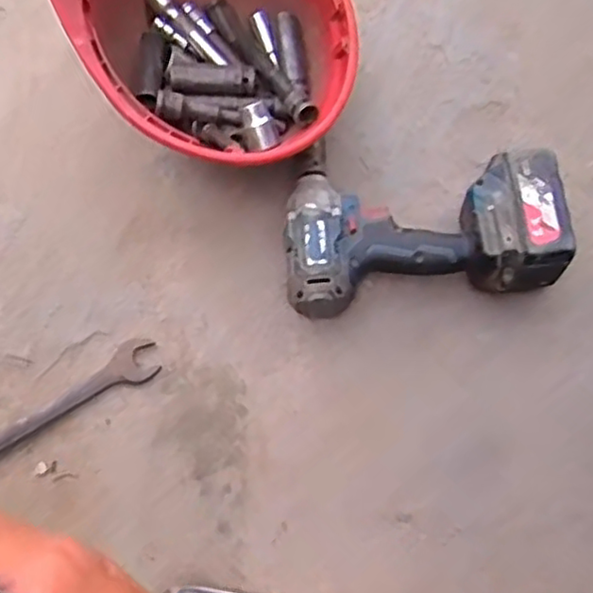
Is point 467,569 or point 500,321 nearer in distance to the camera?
point 467,569

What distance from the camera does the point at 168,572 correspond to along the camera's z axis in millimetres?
552

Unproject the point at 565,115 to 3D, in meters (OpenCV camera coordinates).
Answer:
(0.403, -0.270, 1.030)

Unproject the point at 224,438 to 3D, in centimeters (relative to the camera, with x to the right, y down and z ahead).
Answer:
(-6.5, 12.8, 59.3)

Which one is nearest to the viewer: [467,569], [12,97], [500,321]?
[467,569]

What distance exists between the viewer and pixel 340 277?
58.5 centimetres

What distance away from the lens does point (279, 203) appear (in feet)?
2.141

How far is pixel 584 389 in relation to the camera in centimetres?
59.5

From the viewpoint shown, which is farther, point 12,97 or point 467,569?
point 12,97

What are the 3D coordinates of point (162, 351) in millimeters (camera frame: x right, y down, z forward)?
(-124, 52, 615)

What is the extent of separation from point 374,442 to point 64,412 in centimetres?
27.8

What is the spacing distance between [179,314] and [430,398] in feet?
0.794

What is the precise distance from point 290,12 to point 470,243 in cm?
28.3

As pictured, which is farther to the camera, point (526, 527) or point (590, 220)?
point (590, 220)

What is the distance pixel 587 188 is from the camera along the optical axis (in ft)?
2.131

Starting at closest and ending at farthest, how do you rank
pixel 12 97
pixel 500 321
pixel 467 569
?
pixel 467 569 → pixel 500 321 → pixel 12 97

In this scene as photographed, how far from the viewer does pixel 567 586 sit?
538 millimetres

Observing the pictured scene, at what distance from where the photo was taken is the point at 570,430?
1.920 feet

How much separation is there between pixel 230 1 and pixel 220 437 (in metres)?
0.426

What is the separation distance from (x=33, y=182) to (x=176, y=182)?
0.473ft

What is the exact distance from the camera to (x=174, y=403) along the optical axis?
601 mm

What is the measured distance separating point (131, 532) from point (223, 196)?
12.81 inches

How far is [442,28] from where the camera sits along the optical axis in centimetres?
70.5
